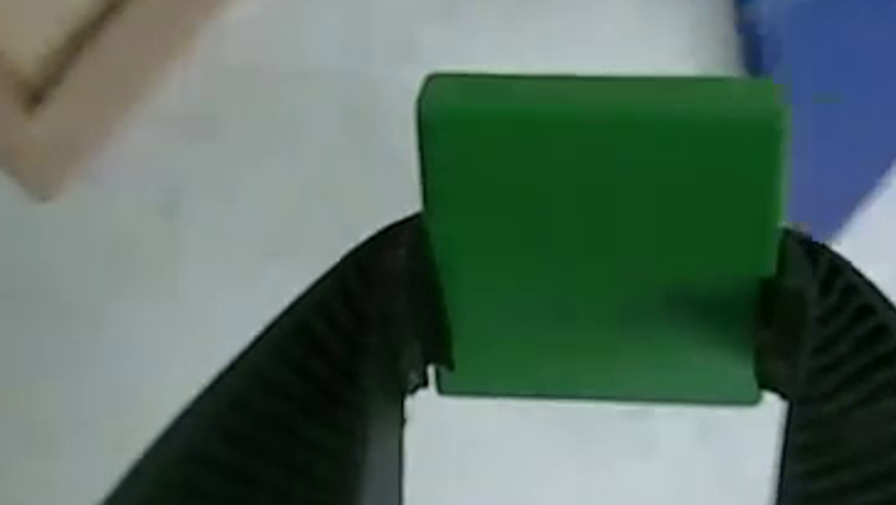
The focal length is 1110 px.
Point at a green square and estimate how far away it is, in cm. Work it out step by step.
Location: (601, 213)
Endpoints: (429, 236), (779, 242)
Span in pixels = sqrt((779 - 429)**2 + (242 - 236)**2) = 350 px
Physical span ~ 3.8 cm
Depth = focal length * physical span / span in pixels = 1110 * 3.8 / 350 = 12.1 cm
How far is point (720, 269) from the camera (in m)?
0.121
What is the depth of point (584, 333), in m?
0.125
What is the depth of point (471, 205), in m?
0.119
